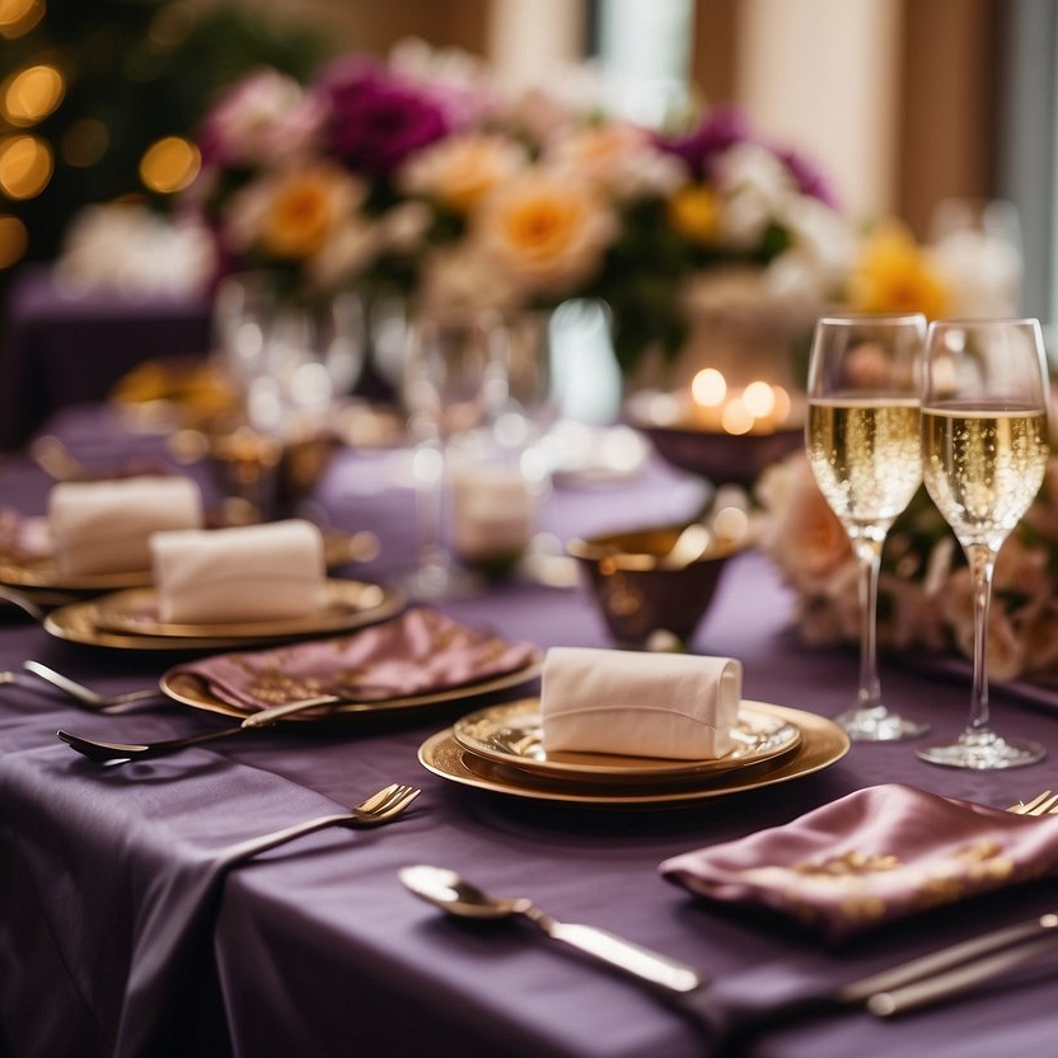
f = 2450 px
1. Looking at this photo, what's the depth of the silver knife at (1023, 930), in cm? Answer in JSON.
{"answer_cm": 94.7}
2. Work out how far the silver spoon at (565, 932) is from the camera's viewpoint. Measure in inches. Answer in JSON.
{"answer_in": 37.5}
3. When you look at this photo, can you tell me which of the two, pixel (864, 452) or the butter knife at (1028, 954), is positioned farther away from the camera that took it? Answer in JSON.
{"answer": "pixel (864, 452)"}
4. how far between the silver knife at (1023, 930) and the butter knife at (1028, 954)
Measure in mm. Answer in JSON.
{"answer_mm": 15}
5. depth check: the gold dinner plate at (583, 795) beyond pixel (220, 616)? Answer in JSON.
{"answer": false}
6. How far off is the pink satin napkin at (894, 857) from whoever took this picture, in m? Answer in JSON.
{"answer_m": 1.010}
